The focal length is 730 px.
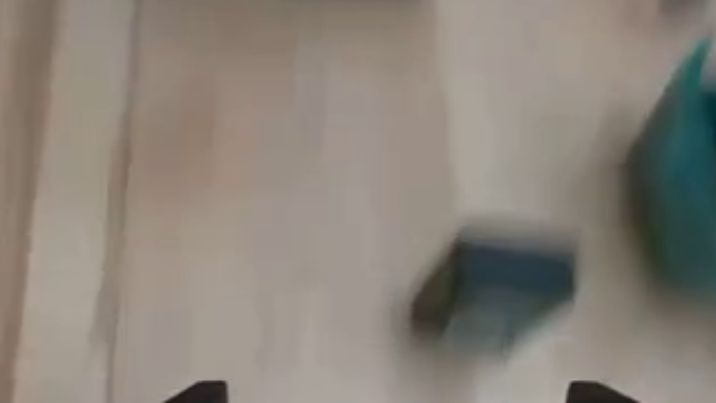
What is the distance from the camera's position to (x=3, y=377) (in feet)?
1.10

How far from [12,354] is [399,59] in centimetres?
28.5

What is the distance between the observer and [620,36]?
0.52 m

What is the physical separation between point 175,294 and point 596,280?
0.24 metres

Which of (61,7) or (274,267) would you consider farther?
(61,7)

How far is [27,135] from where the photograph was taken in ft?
1.31

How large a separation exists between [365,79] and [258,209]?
11.3 centimetres

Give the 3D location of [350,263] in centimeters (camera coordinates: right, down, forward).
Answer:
(-0.5, 3.5, 40.0)

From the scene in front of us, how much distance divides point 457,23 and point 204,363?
278 mm

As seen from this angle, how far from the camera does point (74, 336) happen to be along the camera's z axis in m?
0.35

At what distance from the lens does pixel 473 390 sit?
0.38m

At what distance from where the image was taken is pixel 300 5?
0.48 meters

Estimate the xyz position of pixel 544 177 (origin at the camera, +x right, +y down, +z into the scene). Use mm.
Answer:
(113, -13, 450)

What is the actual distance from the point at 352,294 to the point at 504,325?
0.08m

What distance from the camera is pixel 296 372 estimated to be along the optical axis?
36.6cm

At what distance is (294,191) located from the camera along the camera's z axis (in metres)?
0.41

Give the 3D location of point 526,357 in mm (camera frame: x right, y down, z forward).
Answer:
(92, 86, 394)

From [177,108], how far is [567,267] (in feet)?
0.77

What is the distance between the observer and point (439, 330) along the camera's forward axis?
0.38 meters

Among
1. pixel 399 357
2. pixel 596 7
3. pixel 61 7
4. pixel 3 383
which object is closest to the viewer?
pixel 3 383

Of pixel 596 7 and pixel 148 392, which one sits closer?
pixel 148 392

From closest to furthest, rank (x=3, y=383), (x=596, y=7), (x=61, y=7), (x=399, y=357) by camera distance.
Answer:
(x=3, y=383) → (x=399, y=357) → (x=61, y=7) → (x=596, y=7)

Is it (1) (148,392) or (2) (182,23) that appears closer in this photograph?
(1) (148,392)
